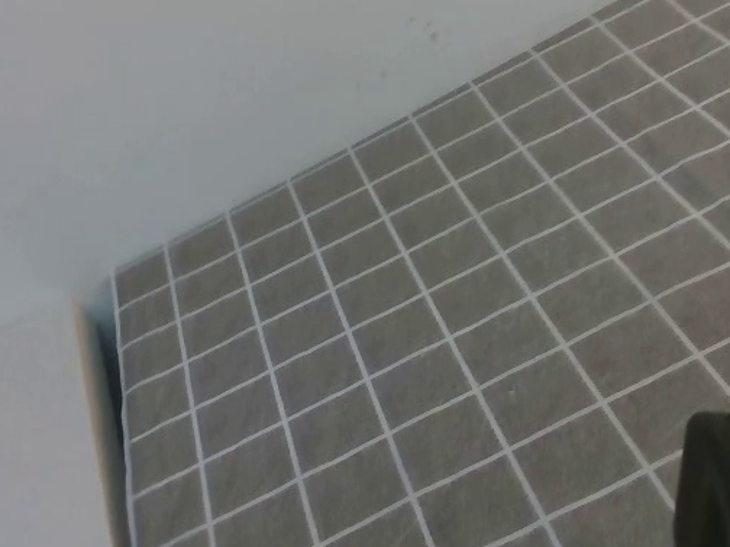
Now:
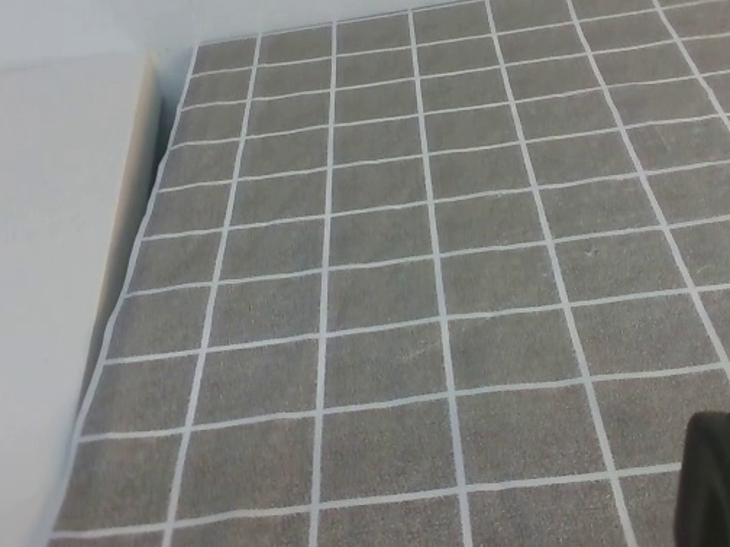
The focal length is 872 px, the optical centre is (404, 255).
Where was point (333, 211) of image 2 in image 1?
[288, 415]
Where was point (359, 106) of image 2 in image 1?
[276, 297]
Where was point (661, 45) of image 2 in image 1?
[510, 157]
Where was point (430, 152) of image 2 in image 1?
[352, 327]
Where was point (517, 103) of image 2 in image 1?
[409, 253]
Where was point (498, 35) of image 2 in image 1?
[373, 185]
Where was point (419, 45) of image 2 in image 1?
[308, 215]
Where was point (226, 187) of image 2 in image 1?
[188, 419]
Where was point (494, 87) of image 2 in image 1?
[385, 241]
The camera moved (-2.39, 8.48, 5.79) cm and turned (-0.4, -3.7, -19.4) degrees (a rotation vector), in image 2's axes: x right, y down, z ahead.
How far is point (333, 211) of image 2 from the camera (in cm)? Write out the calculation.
Same point in image 1: (288, 415)
Lens distortion: small
Corrected for the turn = (288, 415) rotated by (0.4, 3.7, 19.4) degrees = (299, 370)
Disparity in y = 370 − 211 = 159 px
Pixels from centre = 370 − 255 = 115 px
Depth = (focal length × move down − pixels from centre × move ahead) ÷ disparity = (872 × 8.48 − 115 × 5.79) ÷ 159 = (7394.56 − 665.85) ÷ 159 = 6728.71 ÷ 159 = 42.3 cm
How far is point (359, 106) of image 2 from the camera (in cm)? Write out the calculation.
Same point in image 1: (276, 297)
Lens distortion: small
Corrected for the turn = (276, 297) rotated by (0.4, 3.7, 19.4) degrees = (326, 256)
Disparity in y = 256 − 106 = 150 px
Pixels from centre = 256 − 255 = 1 px
Depth = (focal length × move down − pixels from centre × move ahead) ÷ disparity = (872 × 8.48 − 1 × 5.79) ÷ 150 = (7394.56 − 5.79) ÷ 150 = 7388.77 ÷ 150 = 49.3 cm
